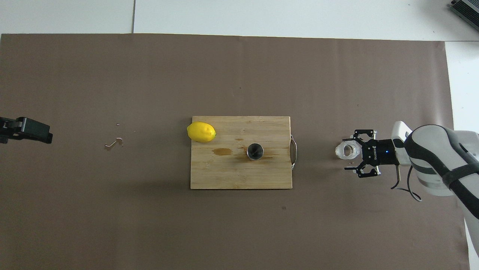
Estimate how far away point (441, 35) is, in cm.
93.9
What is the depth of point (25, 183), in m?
0.850
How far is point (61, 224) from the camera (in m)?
0.820
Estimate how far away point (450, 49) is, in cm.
93.1
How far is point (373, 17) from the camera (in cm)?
95.4
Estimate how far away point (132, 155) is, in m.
0.860
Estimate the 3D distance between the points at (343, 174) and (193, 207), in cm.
51.3
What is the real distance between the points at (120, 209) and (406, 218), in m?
0.943
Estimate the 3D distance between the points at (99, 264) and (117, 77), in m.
0.614
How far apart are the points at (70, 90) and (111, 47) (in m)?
0.208
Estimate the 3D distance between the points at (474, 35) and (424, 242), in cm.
76.1
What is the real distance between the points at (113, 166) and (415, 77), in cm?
109.7
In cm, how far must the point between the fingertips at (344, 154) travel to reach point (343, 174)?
6.7
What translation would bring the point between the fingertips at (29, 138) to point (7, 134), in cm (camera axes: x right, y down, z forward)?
2.9, -0.9, -8.2
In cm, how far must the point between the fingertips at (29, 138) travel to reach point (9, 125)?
10.9
